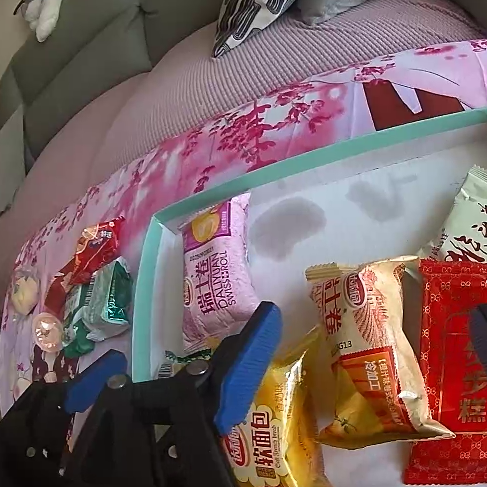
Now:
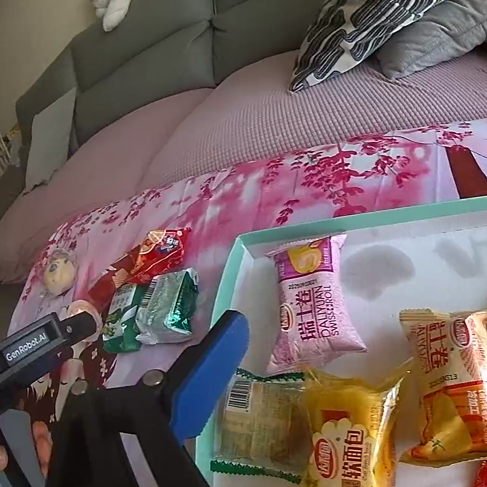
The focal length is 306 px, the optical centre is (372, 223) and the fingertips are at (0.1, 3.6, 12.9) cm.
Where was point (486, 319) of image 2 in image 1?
[399, 268]
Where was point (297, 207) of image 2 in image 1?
[213, 173]
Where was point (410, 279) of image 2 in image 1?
[320, 231]
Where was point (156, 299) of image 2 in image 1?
[95, 295]
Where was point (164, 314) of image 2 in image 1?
[101, 308]
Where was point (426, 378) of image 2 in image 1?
[328, 346]
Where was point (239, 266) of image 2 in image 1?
[159, 245]
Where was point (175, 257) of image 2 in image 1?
[107, 249]
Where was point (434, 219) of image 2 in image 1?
[345, 160]
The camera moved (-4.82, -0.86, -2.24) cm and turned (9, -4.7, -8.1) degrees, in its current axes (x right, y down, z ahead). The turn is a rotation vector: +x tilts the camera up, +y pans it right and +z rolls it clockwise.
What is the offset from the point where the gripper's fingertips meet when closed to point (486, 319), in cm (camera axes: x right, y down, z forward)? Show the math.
Match in image 1: (399, 268)
Lens distortion: too large to triangulate
Estimated depth ≈ 16.1 cm
Right of the camera ≈ 6.5 cm
Down from the camera ≈ 5.5 cm
From the fingertips = (right, down, depth) - fingertips = (6.5, 5.5, 16.1) - (0.1, 3.6, 12.9) = (6.4, 1.9, 3.2) cm
Between the fingers? no
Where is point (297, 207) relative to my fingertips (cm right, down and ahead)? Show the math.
Match in image 1: (213, 173)
Lens distortion: too large to triangulate
Estimated depth ≈ 29.2 cm
Right of the camera ≈ -7.3 cm
Down from the camera ≈ -1.6 cm
From the fingertips = (right, down, depth) - fingertips = (-7.3, -1.6, 29.2) - (0.1, 3.6, 12.9) = (-7.4, -5.2, 16.3) cm
Between the fingers? no
